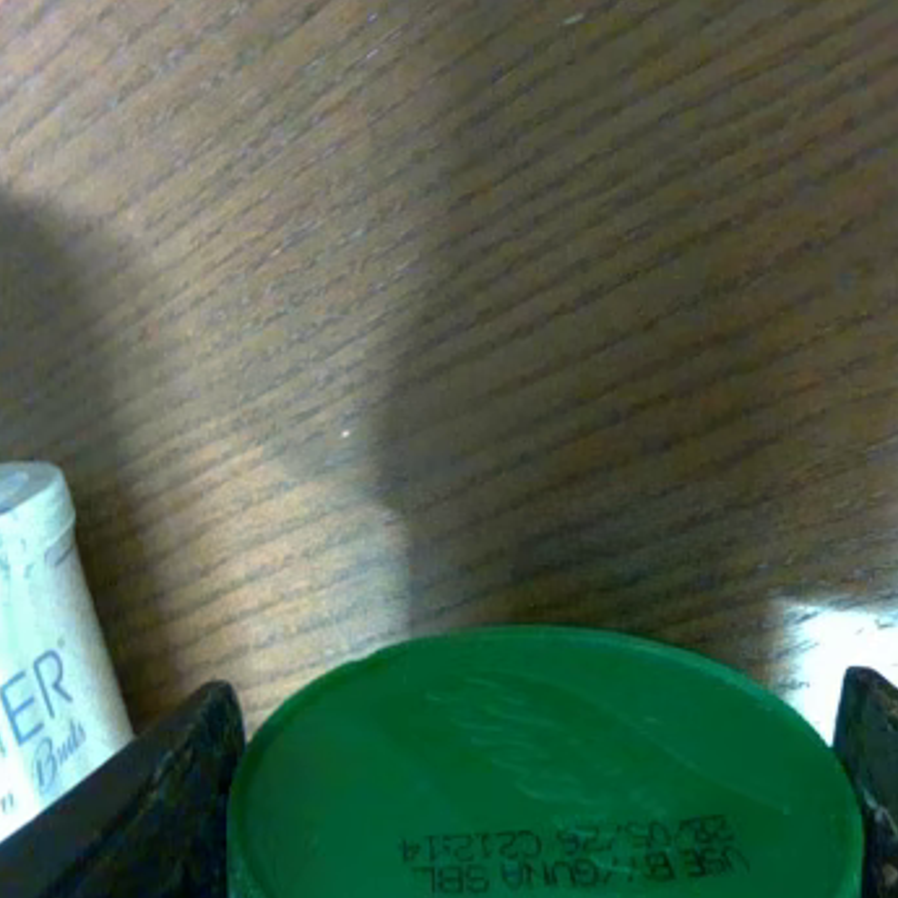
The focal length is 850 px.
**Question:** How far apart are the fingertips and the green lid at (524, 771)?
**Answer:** approximately 12 mm

